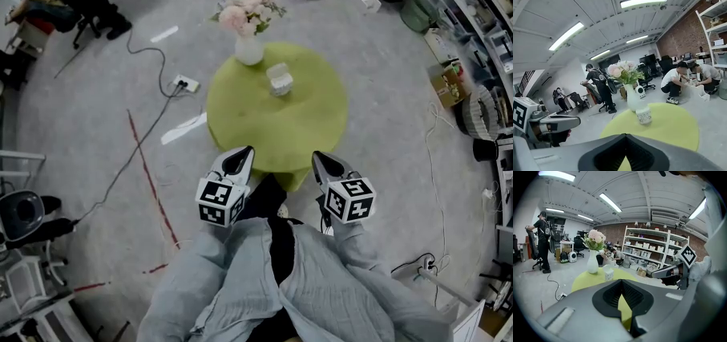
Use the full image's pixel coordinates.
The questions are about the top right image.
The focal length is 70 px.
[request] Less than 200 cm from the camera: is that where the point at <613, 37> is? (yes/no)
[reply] no
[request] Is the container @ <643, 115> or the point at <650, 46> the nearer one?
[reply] the container @ <643, 115>
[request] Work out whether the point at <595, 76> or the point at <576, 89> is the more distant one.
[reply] the point at <576, 89>
